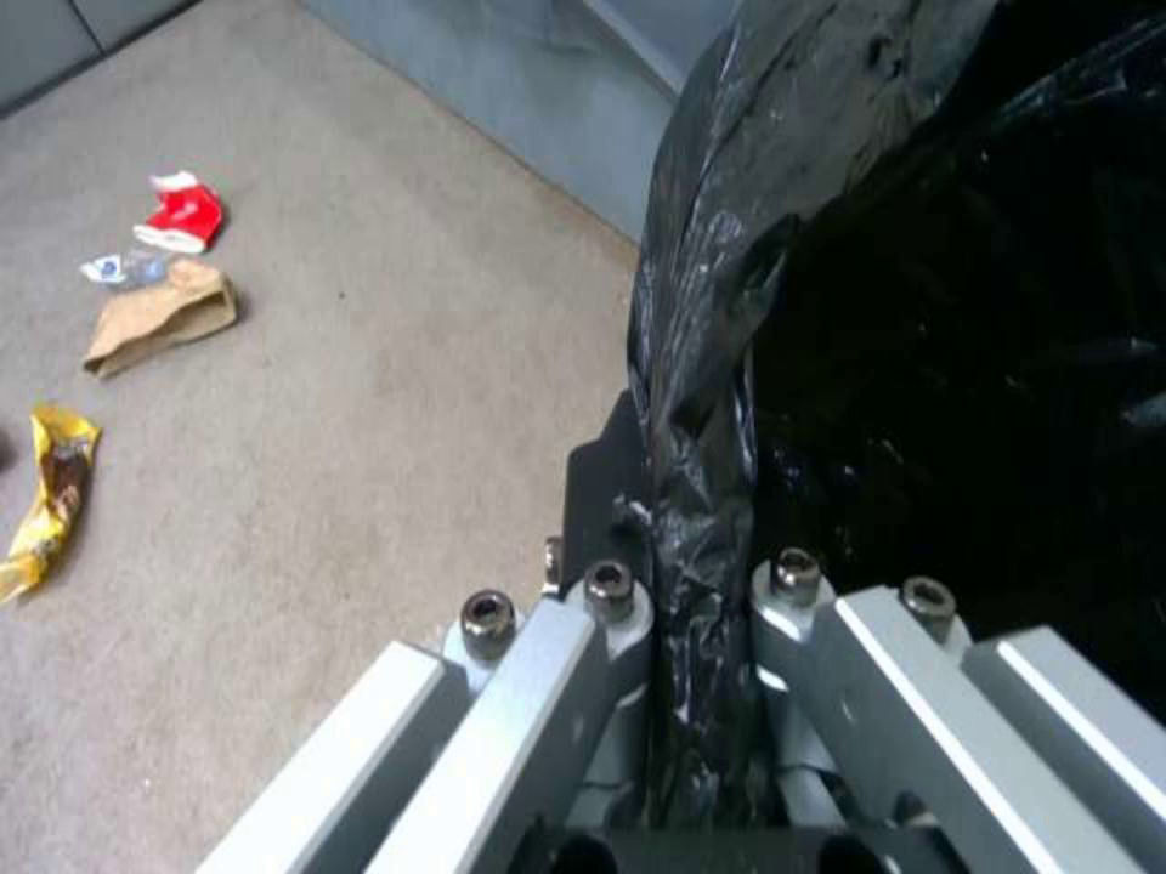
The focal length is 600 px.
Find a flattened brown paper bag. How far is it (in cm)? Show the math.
Position in the image: (159, 318)
Opposite edges: (91, 337), (229, 280)
Apparent span = √((229 - 91)² + (337 - 280)²) = 149 px
Real span ≈ 18.6 cm
Depth = focal length · real span / apparent span = 600 · 18.6 / 149 = 74.9 cm
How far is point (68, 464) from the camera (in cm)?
66.8
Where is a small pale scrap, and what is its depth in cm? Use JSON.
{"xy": [119, 267], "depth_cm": 84.9}
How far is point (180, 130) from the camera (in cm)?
107.3
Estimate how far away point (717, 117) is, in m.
0.119
